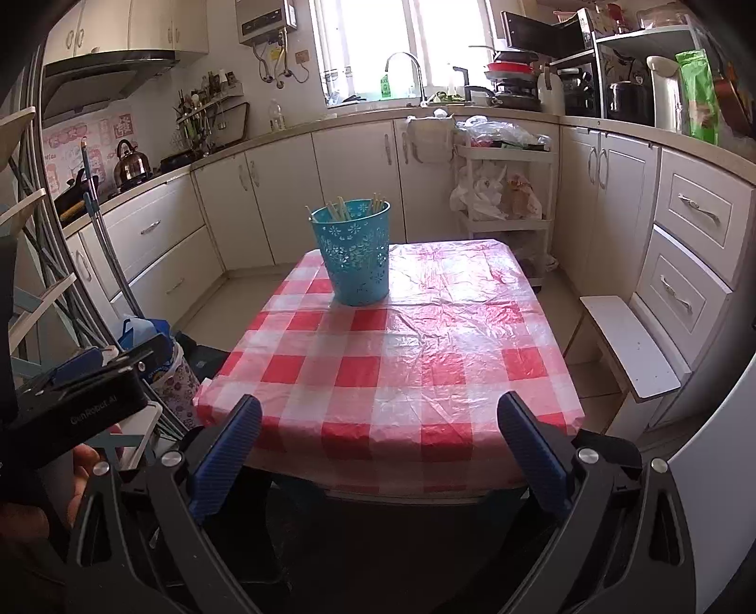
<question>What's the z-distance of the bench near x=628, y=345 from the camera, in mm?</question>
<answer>About 528 millimeters.</answer>
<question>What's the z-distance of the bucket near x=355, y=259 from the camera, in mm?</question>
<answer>About 449 millimeters.</answer>
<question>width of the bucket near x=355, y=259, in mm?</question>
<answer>Looks like 112 millimeters.</answer>
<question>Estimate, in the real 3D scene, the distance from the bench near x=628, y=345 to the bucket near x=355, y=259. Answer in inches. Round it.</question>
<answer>The distance is about 27 inches.</answer>
